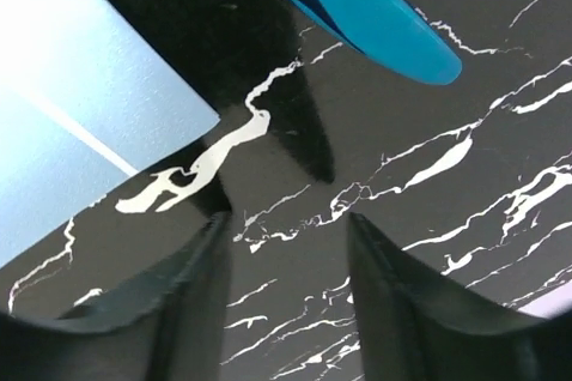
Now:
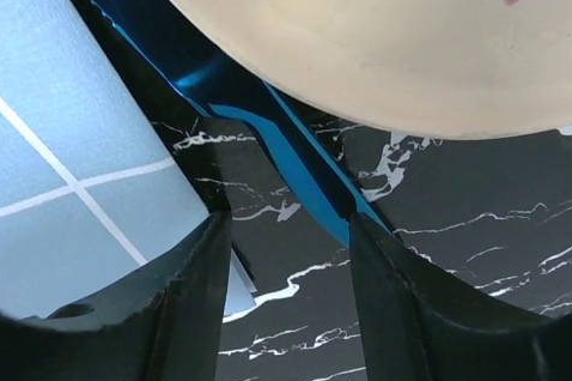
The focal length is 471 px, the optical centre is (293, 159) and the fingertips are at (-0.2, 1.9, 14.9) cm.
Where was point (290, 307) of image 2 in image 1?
[274, 156]
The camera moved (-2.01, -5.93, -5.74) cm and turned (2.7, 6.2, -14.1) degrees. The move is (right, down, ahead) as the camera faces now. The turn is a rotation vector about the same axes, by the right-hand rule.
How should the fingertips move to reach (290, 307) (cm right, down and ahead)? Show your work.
In image 1: (274, 156)
Lens distortion: small
With the camera's turn undone = (274, 156) rotated by (-2.7, -6.2, 14.1) degrees = (222, 167)
Shift in y = 167 − 307 = -140 px
Pixels from centre = 167 − 159 = 8 px
Depth = (focal length × move down − pixels from centre × move ahead) ÷ shift = (471 × (-5.93) − 8 × (-5.74)) ÷ (-140) = (-2793.03 − (-45.92)) ÷ (-140) = -2747.11 ÷ (-140) = 19.6 cm
Right of the camera = (x − centre x) × depth ÷ focal length = (290 − 293) × 19.6 ÷ 471 = -0.1 cm
Down from the camera = (y − centre y) × depth ÷ focal length = (307 − 159) × 19.6 ÷ 471 = 6.2 cm
From the fingertips = (right, down, depth) − fingertips = (-0.1, 6.2, 19.6) − (-0.2, 1.9, 14.9) = (0.1, 4.3, 4.7) cm
Between the fingers? no
